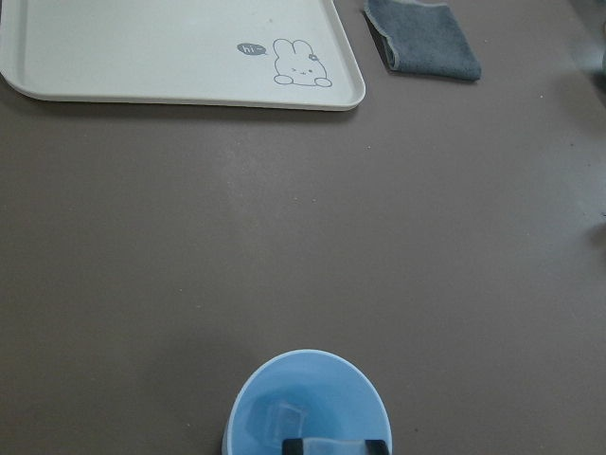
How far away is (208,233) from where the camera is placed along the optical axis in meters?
0.32

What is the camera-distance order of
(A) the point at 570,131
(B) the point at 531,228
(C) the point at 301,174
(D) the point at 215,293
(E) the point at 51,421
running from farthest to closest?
1. (A) the point at 570,131
2. (B) the point at 531,228
3. (C) the point at 301,174
4. (D) the point at 215,293
5. (E) the point at 51,421

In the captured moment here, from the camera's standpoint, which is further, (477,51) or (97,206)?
(477,51)

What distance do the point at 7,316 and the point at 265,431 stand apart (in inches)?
6.46

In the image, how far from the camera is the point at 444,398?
0.31 meters

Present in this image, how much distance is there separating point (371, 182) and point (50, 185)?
249mm

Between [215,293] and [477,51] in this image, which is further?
[477,51]

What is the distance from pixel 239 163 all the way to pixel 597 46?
24.49 inches

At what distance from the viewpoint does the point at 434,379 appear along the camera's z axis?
12.50 inches

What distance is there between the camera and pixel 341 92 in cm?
43.1

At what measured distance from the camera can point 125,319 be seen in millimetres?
273

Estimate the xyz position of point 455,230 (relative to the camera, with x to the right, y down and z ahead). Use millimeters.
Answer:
(136, 1, 393)

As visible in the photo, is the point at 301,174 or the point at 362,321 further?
the point at 301,174

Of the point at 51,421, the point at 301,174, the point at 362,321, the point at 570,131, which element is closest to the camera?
the point at 51,421

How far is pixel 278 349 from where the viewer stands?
294 mm

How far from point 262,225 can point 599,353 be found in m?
0.31

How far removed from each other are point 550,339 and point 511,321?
0.124 ft

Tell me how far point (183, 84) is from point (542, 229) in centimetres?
36.0

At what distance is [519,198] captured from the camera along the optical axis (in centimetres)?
43.9

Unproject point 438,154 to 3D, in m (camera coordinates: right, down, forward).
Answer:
(0.133, -0.075, 0.434)

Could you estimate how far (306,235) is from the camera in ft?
1.12

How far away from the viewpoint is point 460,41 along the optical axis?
526mm

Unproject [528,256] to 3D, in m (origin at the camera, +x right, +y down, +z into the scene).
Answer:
(0.207, 0.024, 0.405)
